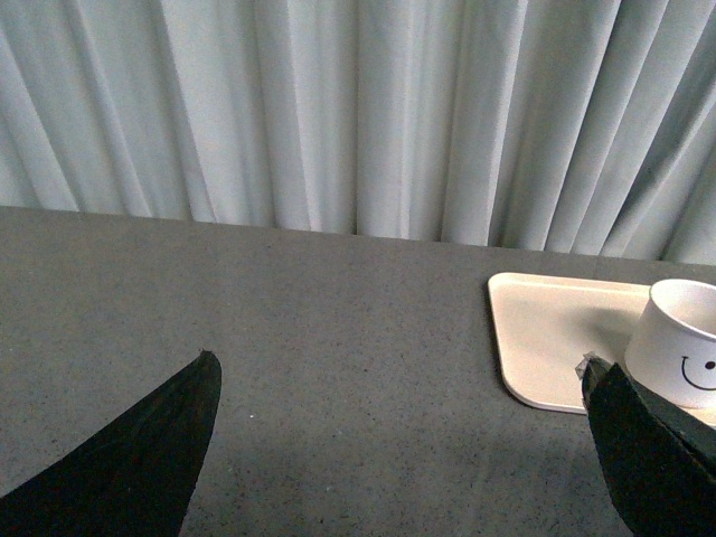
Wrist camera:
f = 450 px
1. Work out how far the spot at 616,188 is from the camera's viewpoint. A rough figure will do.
About 60 cm
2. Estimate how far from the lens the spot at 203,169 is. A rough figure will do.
About 66 cm
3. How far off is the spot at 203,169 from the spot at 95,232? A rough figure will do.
About 21 cm
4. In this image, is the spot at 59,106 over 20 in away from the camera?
Yep
